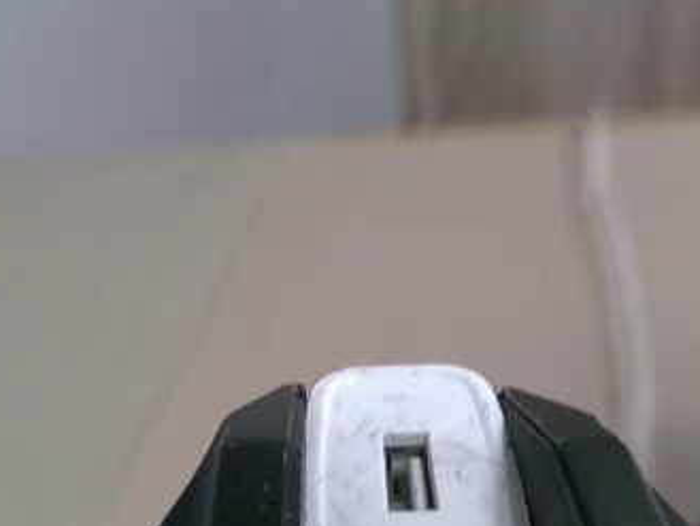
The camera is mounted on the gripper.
The camera's distance to the point at <632, 267> comes out to 47.9 cm.
Weighing the point at <181, 369> against the point at <222, 245> for camera distance, the nearer is the point at <181, 369>.
Going straight from the point at <415, 429> to the point at <524, 426> covers 1.1 cm.
The distance between the lens and the point at <524, 426> is 8.4 cm.
The actual distance between the point at <181, 369> and the point at <222, 245> is close to 13.5 cm.
Of the point at <415, 429> and the point at <264, 518>, the one nearer the lens is the point at <264, 518>.
The segment joining the point at <264, 518> and the point at <601, 286> has a length of 42.5 cm.
The estimated depth of the point at <601, 286> from the camera is 46.7 cm.
